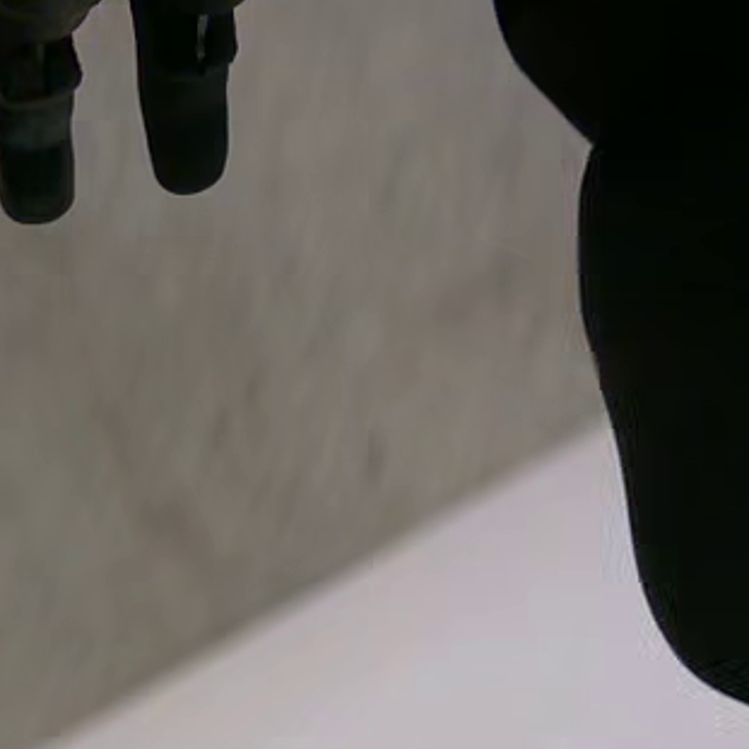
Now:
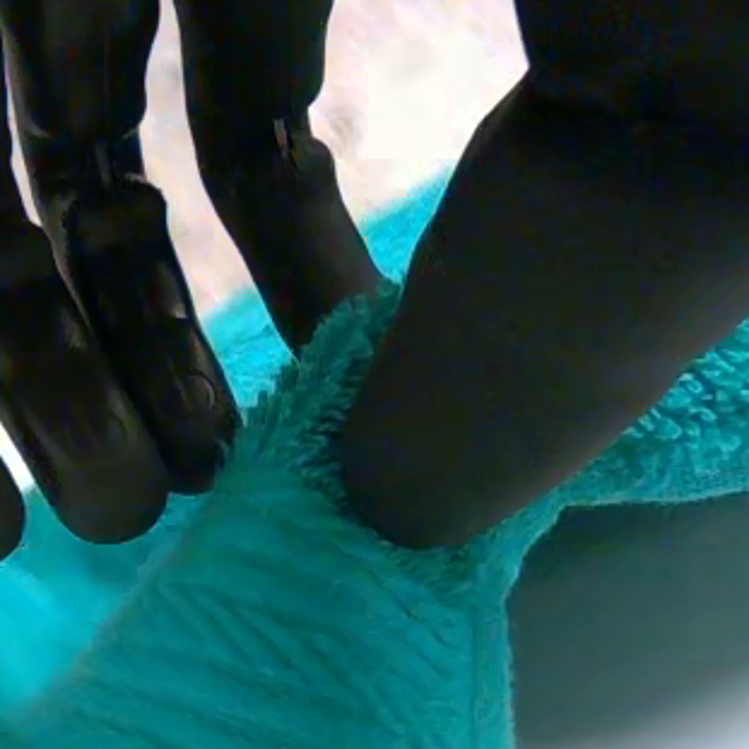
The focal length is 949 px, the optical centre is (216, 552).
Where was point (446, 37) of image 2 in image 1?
[469, 379]
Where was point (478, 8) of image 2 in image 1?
[497, 354]
